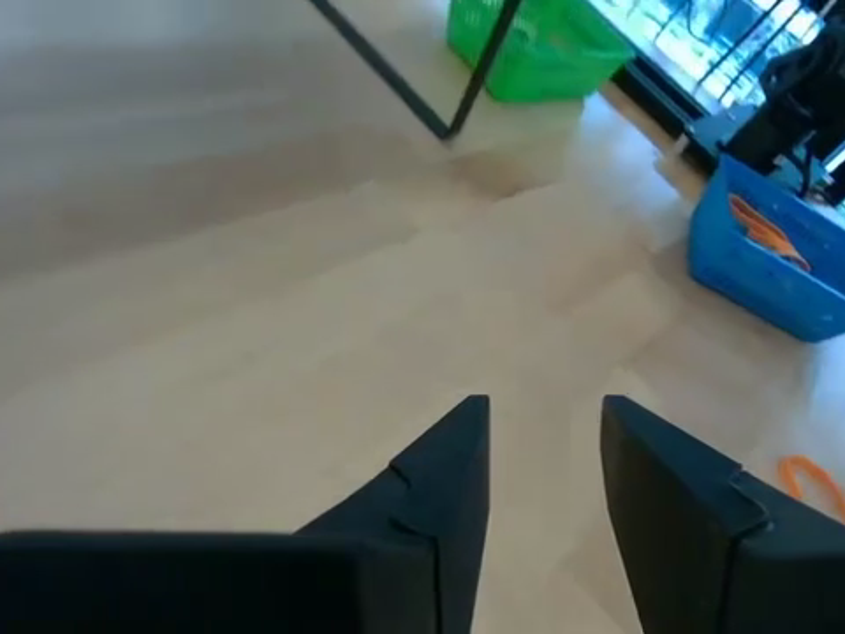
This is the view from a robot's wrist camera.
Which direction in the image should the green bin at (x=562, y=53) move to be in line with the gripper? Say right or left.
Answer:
left
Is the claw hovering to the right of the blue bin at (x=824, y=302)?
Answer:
no
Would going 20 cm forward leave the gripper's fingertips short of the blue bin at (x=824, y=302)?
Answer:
yes
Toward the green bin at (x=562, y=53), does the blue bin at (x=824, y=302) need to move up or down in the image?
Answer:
up
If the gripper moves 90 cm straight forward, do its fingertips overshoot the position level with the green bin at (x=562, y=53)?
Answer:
yes
